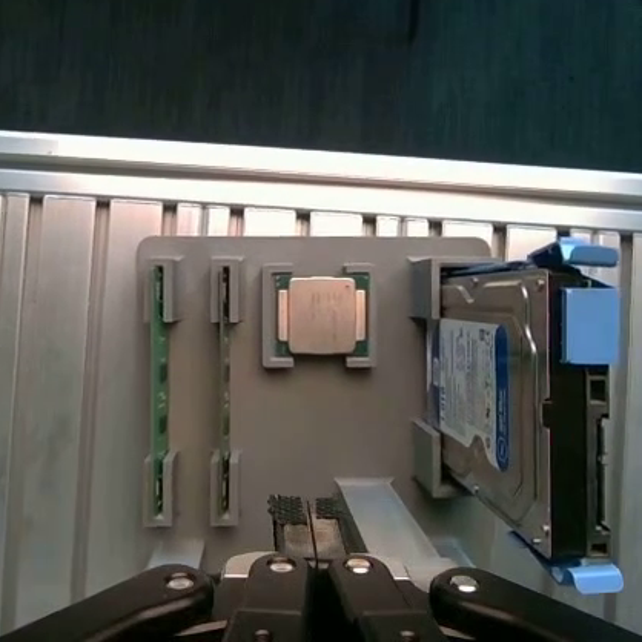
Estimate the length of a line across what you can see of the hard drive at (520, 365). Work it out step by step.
Actual size ≈ 10.1 cm
Endpoints: (515, 531), (523, 268)
Apparent size = √((523 - 515)² + (531 - 268)²) = 263 px
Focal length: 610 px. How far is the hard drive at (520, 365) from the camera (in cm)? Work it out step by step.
Distance = focal length · actual size / apparent size = 610 · 10.1 / 263 = 23.4 cm
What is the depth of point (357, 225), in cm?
36.5
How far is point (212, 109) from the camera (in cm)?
120.8
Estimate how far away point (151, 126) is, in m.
1.199
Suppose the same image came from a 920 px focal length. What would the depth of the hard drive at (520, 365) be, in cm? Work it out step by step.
Distance = focal length · actual size / apparent size = 920 · 10.1 / 263 = 35.3 cm
